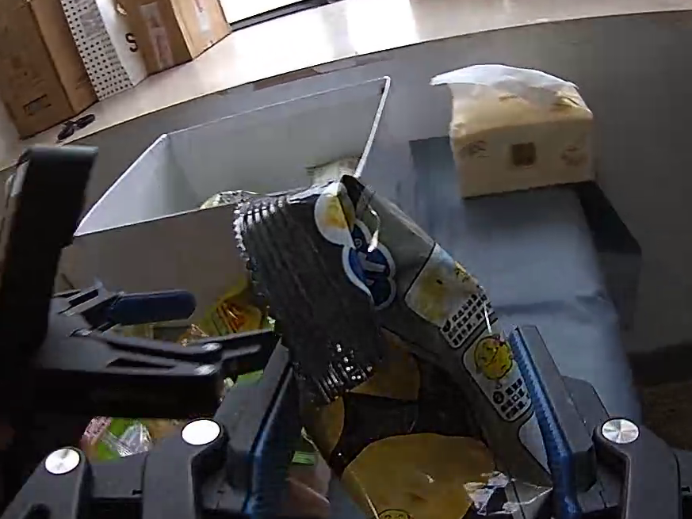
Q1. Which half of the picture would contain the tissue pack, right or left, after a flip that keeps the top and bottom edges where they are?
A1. left

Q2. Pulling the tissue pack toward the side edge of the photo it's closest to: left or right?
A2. right

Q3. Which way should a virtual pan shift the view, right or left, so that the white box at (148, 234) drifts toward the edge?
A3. right

